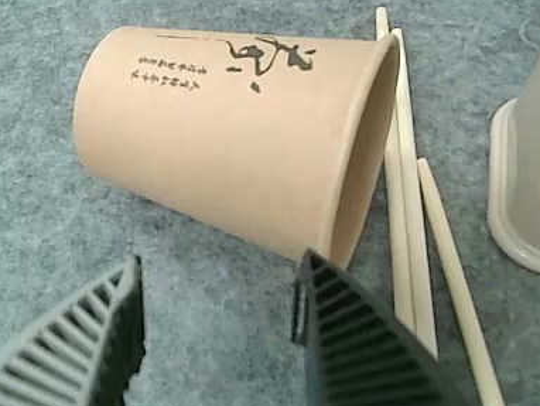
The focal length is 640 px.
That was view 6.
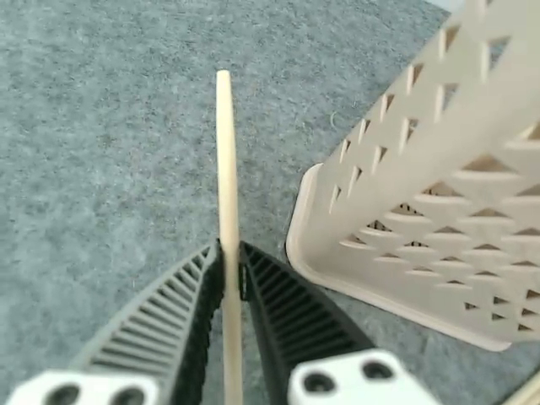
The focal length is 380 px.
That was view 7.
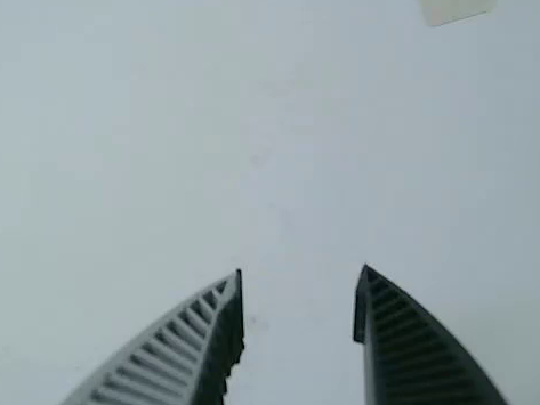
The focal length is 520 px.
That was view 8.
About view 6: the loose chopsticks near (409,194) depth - 220 millimeters
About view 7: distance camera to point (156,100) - 207 millimeters
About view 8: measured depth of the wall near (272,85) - 481 millimeters
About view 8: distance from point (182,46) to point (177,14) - 28 millimeters
